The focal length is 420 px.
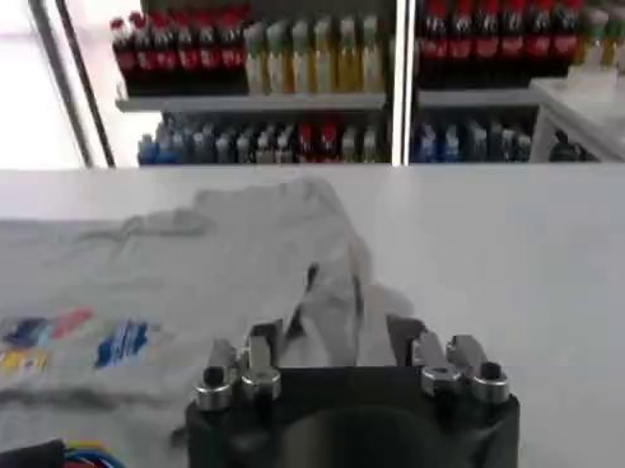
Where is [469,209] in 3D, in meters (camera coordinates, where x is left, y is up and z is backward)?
(-0.182, 0.029, -0.484)

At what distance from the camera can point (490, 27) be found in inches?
45.94

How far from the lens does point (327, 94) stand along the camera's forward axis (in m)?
1.303

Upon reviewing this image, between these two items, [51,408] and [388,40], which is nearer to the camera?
[51,408]

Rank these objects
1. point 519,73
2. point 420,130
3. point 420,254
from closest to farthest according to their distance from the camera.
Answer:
point 420,254, point 519,73, point 420,130

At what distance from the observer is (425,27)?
1.179 m

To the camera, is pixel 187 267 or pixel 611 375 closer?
pixel 611 375

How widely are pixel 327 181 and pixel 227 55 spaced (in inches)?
36.83

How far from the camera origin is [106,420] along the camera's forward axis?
272 millimetres

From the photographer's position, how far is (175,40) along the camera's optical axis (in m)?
1.330

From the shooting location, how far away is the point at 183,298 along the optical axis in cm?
37.7

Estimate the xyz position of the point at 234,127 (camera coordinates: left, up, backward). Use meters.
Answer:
(0.286, 0.391, -1.576)

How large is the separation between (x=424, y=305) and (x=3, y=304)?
37.5 centimetres

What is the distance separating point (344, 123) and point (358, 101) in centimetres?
18.7

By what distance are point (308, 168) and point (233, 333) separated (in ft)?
1.123

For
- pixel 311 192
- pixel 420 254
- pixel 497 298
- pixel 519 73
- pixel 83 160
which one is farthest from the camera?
pixel 83 160

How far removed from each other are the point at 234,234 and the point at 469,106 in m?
1.219

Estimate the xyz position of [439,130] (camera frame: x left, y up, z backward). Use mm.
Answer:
(-431, 350, -1416)

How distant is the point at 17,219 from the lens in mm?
533

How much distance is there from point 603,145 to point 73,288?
2.650 feet

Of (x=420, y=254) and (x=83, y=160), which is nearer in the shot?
(x=420, y=254)

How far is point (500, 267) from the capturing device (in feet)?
1.253

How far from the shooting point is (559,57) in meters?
1.165
